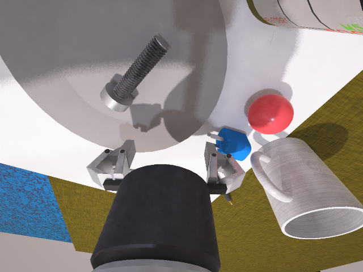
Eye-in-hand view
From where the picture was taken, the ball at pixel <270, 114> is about 14.4 cm away.
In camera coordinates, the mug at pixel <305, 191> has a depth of 15.0 cm.
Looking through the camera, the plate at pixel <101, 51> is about 14.9 cm away.
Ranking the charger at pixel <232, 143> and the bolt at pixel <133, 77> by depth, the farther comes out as the charger.
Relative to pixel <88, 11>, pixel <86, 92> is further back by 4.6 cm.
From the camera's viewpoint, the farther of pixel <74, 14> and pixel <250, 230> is pixel <250, 230>.
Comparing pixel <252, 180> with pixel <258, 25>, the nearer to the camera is pixel <258, 25>.
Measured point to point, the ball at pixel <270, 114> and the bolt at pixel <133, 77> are 13.3 cm apart.
